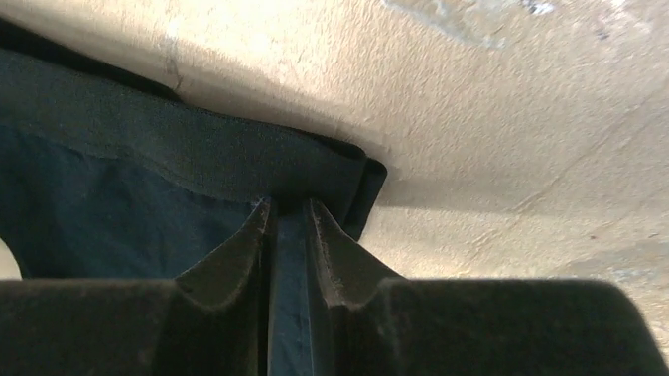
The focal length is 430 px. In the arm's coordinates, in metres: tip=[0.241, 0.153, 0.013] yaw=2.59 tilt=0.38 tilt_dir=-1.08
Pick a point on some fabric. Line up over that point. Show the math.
Fabric: at (116, 177)
Spot straight below the gripper: (297, 193)
Gap right in the image ≈ -0.076 m
Gap up in the image ≈ -0.009 m, after correcting for the viewing angle (in raw pixels, the point is above the landing spot)
Image right, in the arm's axes = (cos(yaw), sin(yaw)) = (cos(2.59), sin(2.59)) = (-0.852, 0.524)
Image up, in the arm's axes = (-sin(yaw), cos(yaw)) = (-0.524, -0.852)
Move = gap right × image right + gap up × image up = -0.076 × (-0.852, 0.524) + (-0.009) × (-0.524, -0.852) = (0.069, -0.032) m
Goal = tip + move = (0.241, 0.153) + (0.069, -0.032) = (0.310, 0.121) m
Distance to move = √(0.069² + (-0.032)²) = 0.076 m
Already lined up (within 0.02 m)? 0.076 ≥ 0.02, so no
